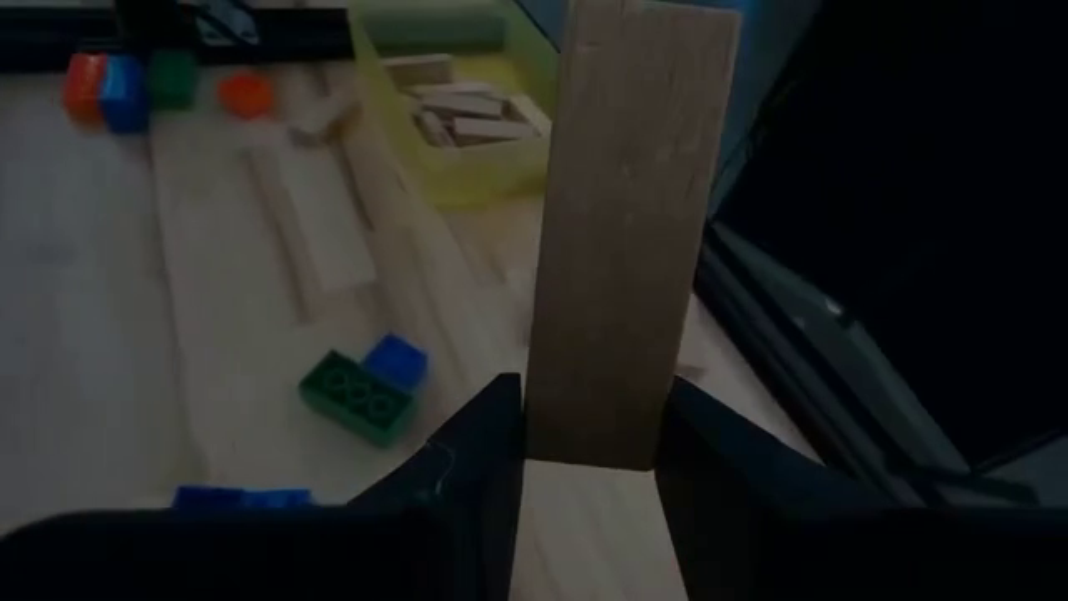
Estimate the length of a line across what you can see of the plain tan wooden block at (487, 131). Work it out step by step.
Actual size ≈ 7.8 cm
Opposite edges: (454, 131), (534, 131)
Apparent size = 534 − 454 = 80 px
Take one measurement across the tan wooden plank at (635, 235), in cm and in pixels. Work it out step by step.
Actual size ≈ 2.4 cm
Opposite edges: (544, 221), (698, 245)
Apparent size = √((698 − 544)² + (245 − 221)²) = 156 px
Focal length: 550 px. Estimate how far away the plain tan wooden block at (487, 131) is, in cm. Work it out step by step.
Distance from the camera = focal length × actual size ÷ apparent size = 550 × 7.8 ÷ 80 = 53.6 cm
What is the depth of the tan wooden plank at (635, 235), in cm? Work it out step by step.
Distance from the camera = focal length × actual size ÷ apparent size = 550 × 2.4 ÷ 156 = 8.5 cm
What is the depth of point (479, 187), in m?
0.474
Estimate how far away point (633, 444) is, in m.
0.094
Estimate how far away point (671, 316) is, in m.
0.088
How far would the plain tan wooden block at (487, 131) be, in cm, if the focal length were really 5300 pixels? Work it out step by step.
Distance from the camera = focal length × actual size ÷ apparent size = 5300 × 7.8 ÷ 80 = 516.8 cm
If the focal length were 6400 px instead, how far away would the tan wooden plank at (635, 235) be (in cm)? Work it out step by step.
Distance from the camera = focal length × actual size ÷ apparent size = 6400 × 2.4 ÷ 156 = 98.5 cm
